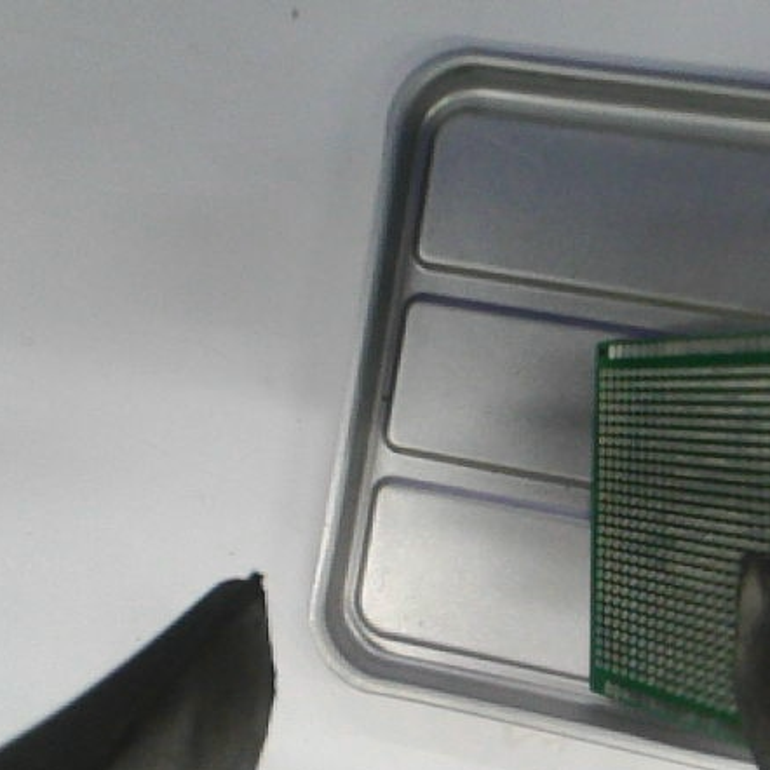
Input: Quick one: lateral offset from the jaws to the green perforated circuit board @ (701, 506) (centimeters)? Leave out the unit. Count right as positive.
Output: +4.4
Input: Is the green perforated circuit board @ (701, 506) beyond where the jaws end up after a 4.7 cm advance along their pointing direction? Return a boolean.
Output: True
